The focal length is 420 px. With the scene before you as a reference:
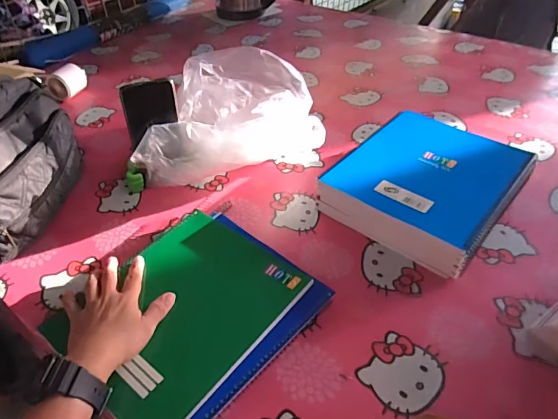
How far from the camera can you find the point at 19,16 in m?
1.20

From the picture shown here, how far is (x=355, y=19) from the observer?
1225 millimetres

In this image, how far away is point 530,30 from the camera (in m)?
1.53

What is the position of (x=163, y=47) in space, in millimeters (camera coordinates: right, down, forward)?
(-309, -431, 1084)

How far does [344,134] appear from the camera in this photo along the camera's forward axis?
77.7cm

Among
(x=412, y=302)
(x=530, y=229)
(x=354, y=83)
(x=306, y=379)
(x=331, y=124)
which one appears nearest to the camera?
(x=306, y=379)

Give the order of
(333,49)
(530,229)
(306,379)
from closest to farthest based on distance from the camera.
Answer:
(306,379) < (530,229) < (333,49)

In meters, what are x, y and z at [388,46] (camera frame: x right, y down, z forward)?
(0.279, -0.419, 1.098)

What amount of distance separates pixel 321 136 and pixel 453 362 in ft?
1.26

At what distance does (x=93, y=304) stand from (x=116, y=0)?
112.1cm

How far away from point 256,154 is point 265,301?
0.23 meters

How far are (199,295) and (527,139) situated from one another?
0.64 meters

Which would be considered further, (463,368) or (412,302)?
(412,302)

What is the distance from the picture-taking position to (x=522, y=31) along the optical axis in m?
1.53

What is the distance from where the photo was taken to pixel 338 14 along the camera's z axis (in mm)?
1266

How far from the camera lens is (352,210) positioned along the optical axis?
23.14 inches

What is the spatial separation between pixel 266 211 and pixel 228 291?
0.16 metres

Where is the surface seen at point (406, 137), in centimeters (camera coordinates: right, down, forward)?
(19.2, -11.0, 65.0)

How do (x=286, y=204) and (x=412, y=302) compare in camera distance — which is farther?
(x=286, y=204)

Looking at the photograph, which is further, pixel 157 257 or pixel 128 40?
pixel 128 40

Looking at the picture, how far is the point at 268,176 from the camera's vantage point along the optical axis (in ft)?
2.21

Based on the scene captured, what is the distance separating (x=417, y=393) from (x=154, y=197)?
1.442 ft

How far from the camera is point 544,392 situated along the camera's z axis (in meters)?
0.43
